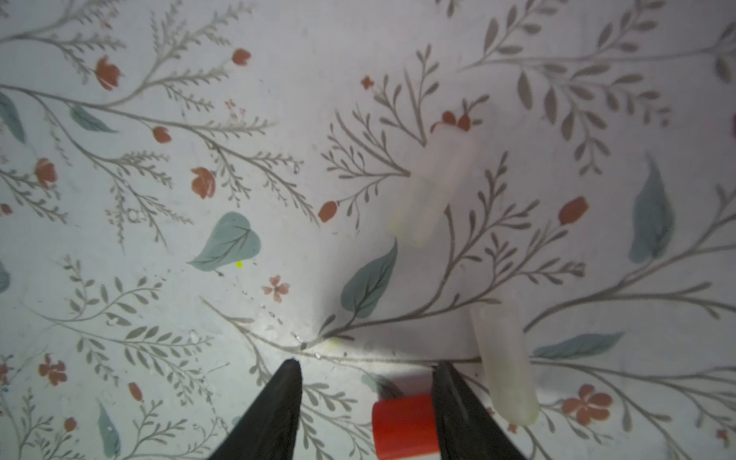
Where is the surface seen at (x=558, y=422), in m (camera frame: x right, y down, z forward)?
(0.072, 0.068, 0.103)

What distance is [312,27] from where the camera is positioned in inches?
3.60

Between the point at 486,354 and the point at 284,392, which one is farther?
the point at 486,354

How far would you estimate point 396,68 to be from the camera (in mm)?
90

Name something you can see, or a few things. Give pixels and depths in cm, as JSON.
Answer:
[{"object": "red cap", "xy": [405, 428], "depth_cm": 9.6}]

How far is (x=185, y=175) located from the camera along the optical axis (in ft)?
0.355

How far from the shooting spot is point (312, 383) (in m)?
0.116

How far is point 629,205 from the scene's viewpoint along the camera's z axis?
8.7 centimetres

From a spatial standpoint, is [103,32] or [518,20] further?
[103,32]

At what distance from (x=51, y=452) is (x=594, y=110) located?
0.959ft

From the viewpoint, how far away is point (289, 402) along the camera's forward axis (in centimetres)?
8.4

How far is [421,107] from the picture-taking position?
91 mm

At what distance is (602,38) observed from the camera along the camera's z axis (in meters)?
0.080

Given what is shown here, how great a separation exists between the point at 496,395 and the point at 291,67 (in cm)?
13.8

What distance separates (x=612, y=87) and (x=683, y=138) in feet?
0.085

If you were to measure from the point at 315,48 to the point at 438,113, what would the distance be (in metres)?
0.048

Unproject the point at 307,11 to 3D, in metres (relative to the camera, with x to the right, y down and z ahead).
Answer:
(-0.021, -0.071, 0.091)
